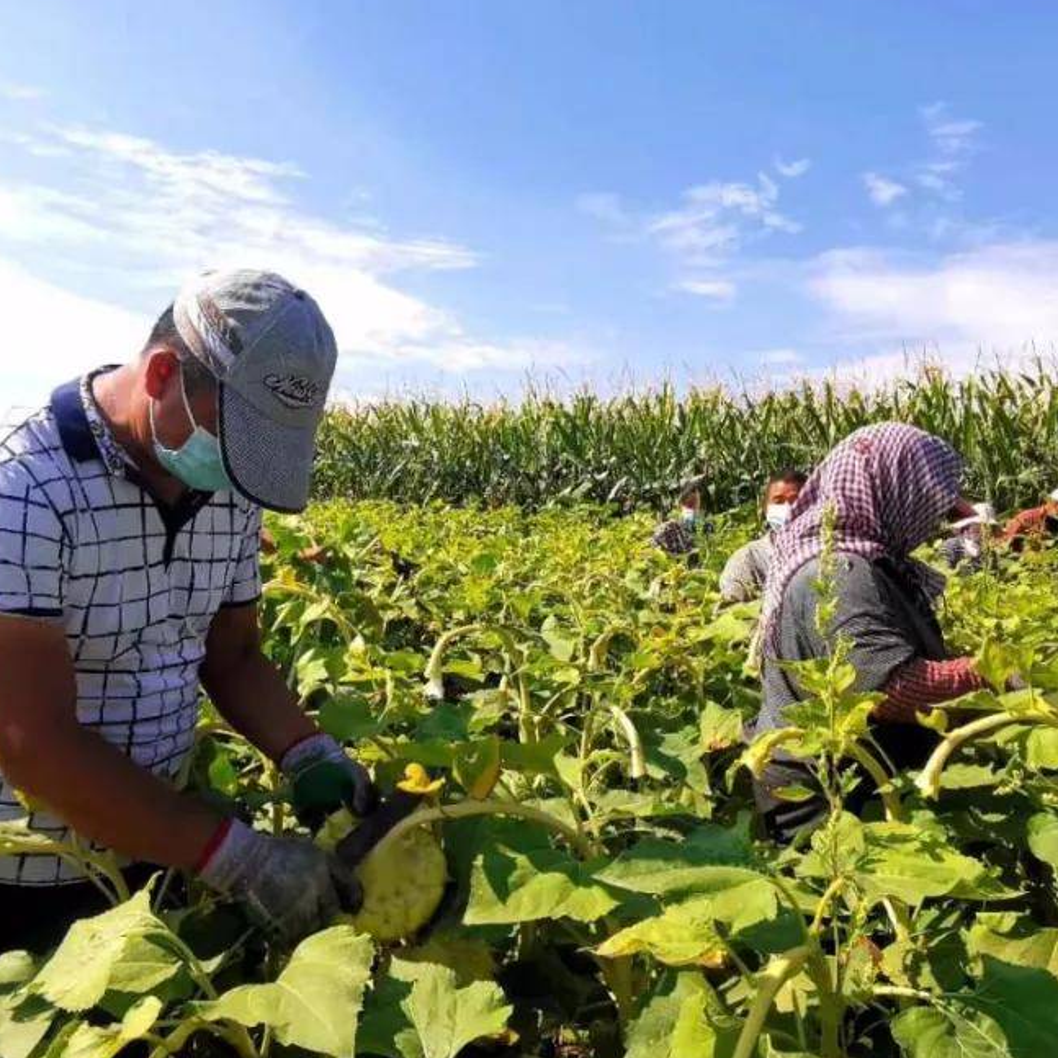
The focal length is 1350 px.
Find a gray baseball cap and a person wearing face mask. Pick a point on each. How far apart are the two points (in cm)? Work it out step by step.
Gray baseball cap: at (262, 376), depth ≈ 158.0 cm
Person wearing face mask: at (133, 615), depth ≈ 166.7 cm
Gap across the image ≈ 33.3 cm
Depth gap = 166.7 - 158.0 = 8.7 cm
Total distance = sqrt(gap across the image^2 + depth gap^2) = sqrt(33.3^2 + 8.7^2) = 34.4 cm
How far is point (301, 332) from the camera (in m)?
1.601
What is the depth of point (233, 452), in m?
1.591
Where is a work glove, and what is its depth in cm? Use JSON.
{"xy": [282, 883], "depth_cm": 139.0}
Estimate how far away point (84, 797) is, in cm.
143.5
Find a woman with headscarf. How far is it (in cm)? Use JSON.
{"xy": [864, 600], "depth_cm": 226.4}
